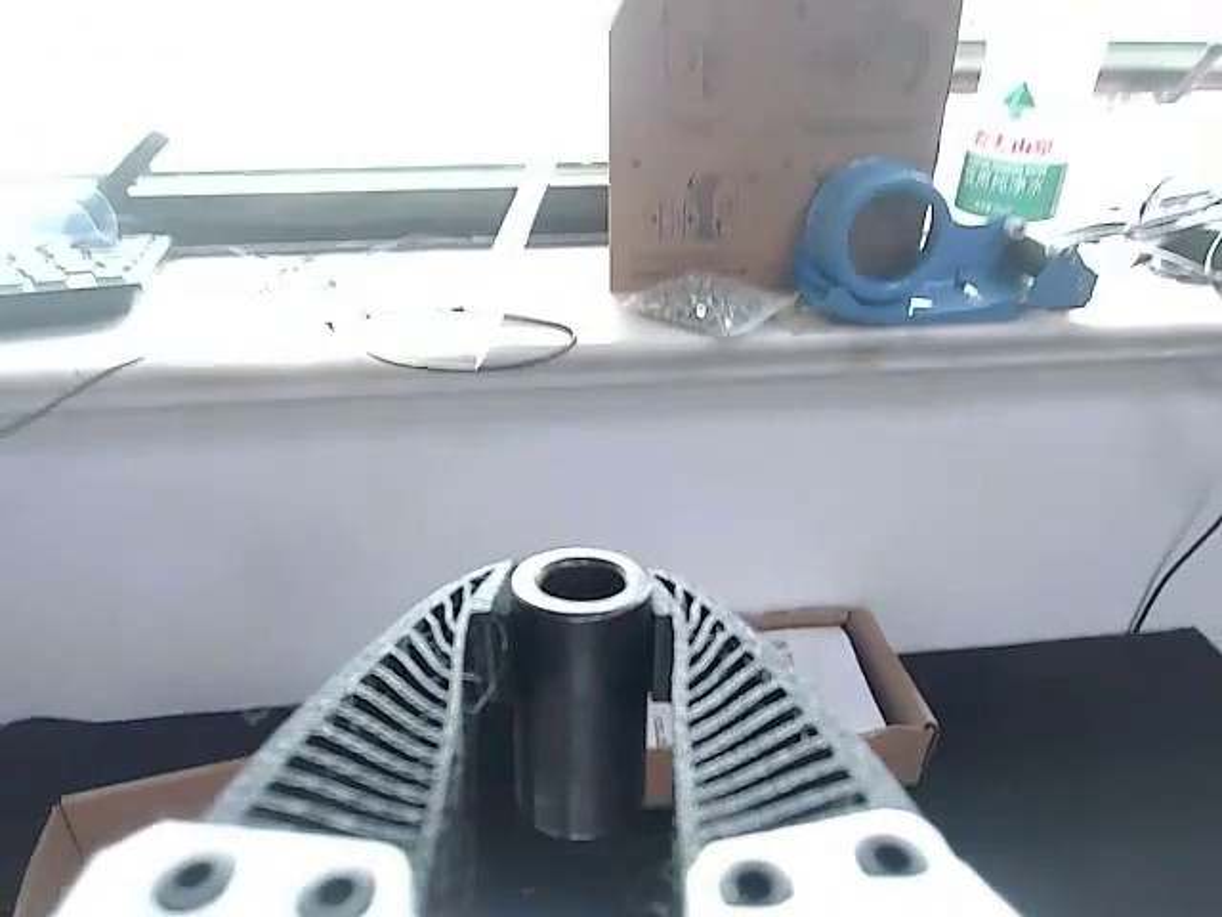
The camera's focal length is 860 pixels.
The depth of the held sleeve located at (579, 726) is 0.125 m.
The depth of the blue tape dispenser located at (915, 237) is 0.477 m.
The depth of the cardboard sheet located at (783, 134) is 0.463 m.
Judging from the image, the held sleeve located at (579, 726) is about 0.044 m long.
